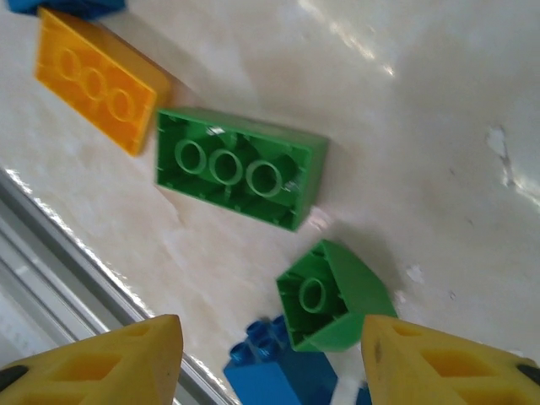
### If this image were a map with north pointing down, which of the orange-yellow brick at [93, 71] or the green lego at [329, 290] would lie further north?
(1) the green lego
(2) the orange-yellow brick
(1)

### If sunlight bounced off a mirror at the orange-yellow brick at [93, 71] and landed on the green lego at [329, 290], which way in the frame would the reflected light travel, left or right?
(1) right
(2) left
(1)

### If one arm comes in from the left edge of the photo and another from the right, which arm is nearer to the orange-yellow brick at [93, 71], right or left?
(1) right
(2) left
(2)

